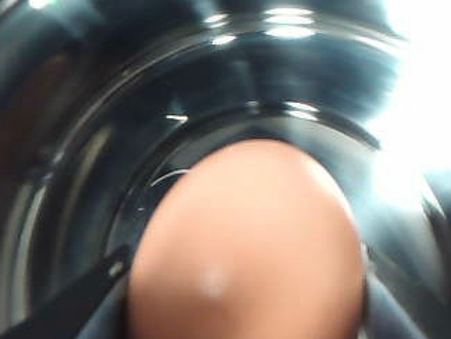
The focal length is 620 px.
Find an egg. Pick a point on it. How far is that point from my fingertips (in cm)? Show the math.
Where the fingertips would meet: at (243, 260), depth ≈ 13.4 cm
Egg: at (247, 281), depth ≈ 9.7 cm
Forward = object depth − fingertip depth = 9.7 − 13.4 = -3.7 cm
Right of the fingertips ≈ 0.1 cm
Down from the fingertips ≈ -0.4 cm
Distance = √(forward² + right² + down²) = √((-3.7)² + 0.1² + (-0.4)²) = 3.7 cm
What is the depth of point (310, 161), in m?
0.12
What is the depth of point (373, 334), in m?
0.11
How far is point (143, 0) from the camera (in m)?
0.19
